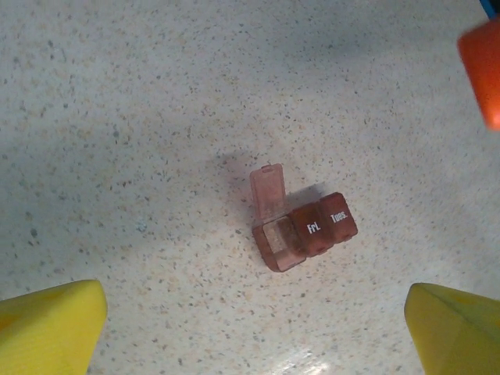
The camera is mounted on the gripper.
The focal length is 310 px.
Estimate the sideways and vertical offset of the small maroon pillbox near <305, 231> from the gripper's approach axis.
right by 39 mm; down by 65 mm
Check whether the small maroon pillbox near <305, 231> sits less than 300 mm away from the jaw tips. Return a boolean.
true
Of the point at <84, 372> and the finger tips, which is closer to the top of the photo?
the finger tips
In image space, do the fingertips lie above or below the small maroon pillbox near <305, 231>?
below
